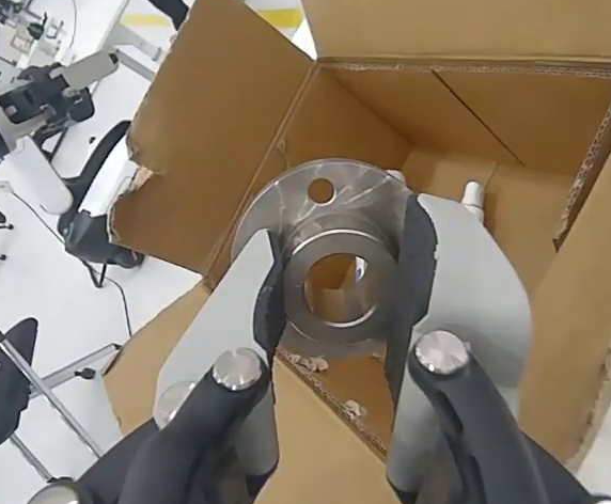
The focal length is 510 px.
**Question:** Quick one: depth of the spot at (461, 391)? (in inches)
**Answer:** The spot at (461, 391) sits about 3.1 in away.

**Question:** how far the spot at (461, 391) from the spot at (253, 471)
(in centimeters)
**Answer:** approx 3.8 cm

